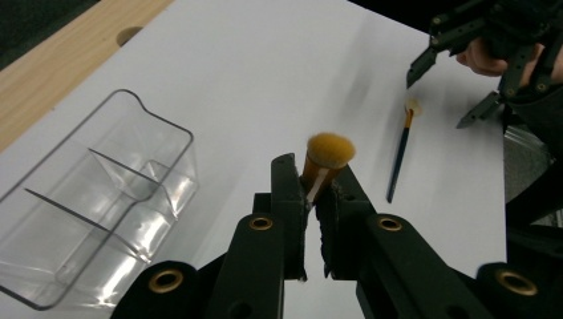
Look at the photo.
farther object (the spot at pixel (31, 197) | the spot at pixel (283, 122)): the spot at pixel (283, 122)
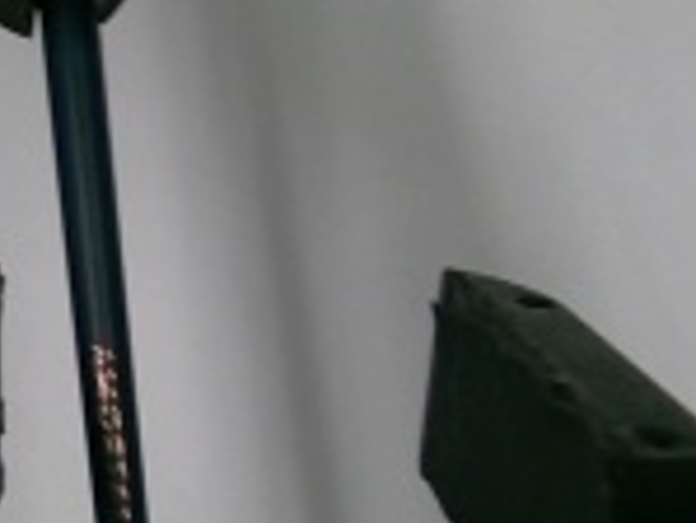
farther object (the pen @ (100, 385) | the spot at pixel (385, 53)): the spot at pixel (385, 53)
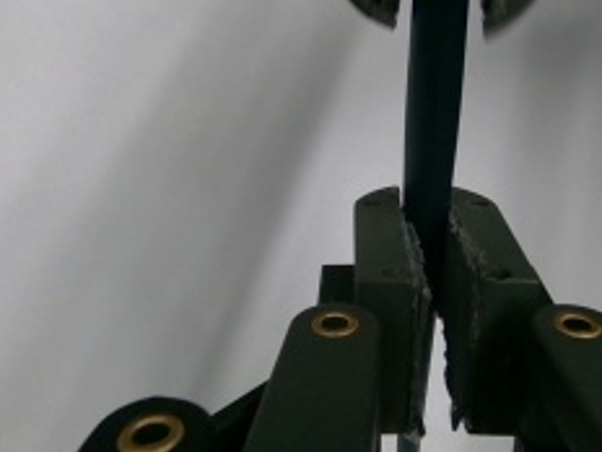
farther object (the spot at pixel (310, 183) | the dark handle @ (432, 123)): the spot at pixel (310, 183)
